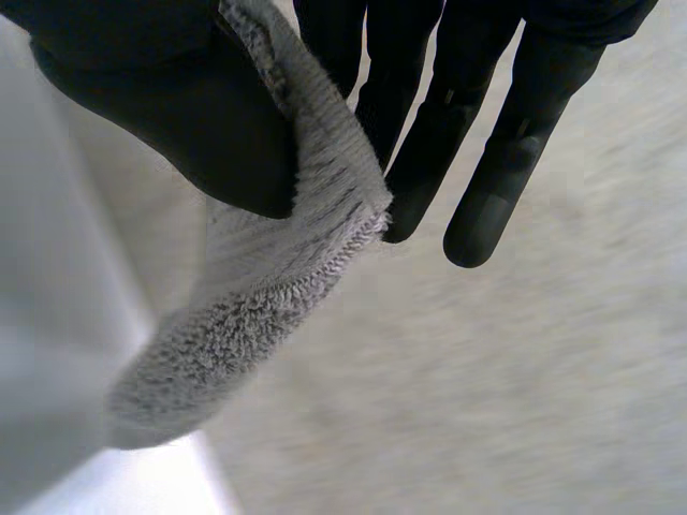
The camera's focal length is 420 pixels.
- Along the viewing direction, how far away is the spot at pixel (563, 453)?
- 51.6 centimeters
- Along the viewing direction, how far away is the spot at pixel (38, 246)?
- 43.2 centimeters
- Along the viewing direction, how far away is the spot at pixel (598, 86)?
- 55.3 centimeters
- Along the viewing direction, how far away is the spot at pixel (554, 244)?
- 54.0 centimeters
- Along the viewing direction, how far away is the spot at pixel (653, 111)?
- 54.4 centimeters
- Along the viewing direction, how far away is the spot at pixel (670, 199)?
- 53.3 centimeters
